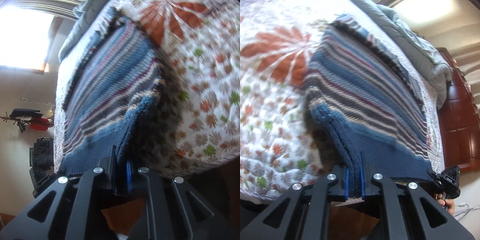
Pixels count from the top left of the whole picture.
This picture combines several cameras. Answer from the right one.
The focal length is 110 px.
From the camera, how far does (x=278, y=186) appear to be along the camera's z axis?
3.52 inches

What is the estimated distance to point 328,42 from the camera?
0.608 ft

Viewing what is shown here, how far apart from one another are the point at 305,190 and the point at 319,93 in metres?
0.124

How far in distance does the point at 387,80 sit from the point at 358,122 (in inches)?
7.32

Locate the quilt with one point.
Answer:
(252, 114)

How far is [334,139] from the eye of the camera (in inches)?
4.57

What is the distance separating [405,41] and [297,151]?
3.396 ft

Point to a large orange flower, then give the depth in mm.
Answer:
[280,53], 125 mm

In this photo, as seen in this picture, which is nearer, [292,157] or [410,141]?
[292,157]

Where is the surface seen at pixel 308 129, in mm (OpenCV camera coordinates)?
(-69, 12, 142)

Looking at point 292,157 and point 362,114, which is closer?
point 292,157

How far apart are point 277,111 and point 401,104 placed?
1.036 feet

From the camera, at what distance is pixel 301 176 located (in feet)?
0.377

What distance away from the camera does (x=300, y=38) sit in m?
0.158

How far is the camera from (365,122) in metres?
0.209

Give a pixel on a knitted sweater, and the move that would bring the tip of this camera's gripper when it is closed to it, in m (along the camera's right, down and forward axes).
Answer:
(359, 96), offset (0.007, -0.086, 0.085)

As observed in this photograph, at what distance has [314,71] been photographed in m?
0.150

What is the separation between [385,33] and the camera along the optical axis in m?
0.718

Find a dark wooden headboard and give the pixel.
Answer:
(463, 118)

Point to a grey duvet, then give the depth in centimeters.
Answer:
[415, 50], 74.7 centimeters

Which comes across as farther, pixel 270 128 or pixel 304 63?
pixel 304 63

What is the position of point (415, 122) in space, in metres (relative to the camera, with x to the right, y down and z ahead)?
(0.206, 0.009, 0.385)
